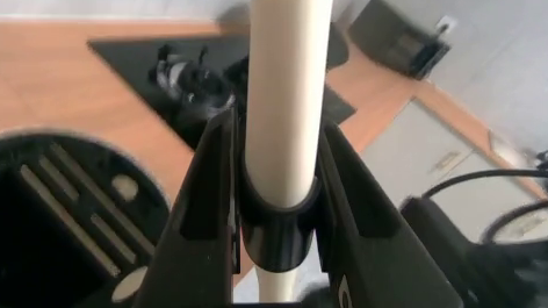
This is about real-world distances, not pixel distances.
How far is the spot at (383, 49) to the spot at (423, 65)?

0.22 m

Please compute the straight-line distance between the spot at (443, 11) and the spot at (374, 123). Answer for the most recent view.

1.05 m

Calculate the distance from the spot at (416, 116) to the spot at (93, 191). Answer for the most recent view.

1.57 m

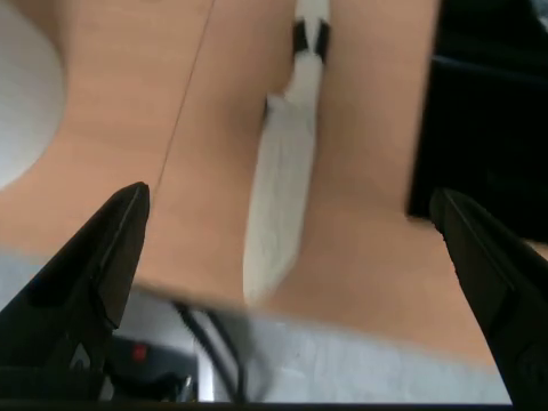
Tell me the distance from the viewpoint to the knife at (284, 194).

0.29 m

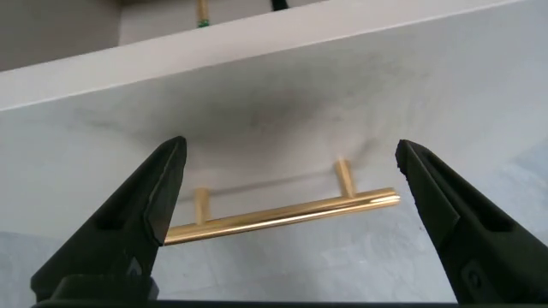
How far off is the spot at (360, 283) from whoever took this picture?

0.55 m

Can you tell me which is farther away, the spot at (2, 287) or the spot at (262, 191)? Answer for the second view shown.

the spot at (2, 287)

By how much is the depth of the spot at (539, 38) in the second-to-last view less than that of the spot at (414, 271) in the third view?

0.24 m

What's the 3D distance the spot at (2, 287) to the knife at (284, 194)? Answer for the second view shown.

1.17 m

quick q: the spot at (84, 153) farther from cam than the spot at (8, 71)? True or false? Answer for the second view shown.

true

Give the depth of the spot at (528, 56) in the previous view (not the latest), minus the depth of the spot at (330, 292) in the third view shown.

-0.25 m

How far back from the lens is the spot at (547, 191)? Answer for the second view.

0.29 m

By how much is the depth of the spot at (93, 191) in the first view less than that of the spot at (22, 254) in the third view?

0.49 m

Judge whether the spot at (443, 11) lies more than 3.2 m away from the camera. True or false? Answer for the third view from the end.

false

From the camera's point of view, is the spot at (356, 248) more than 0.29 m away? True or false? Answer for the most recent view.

true

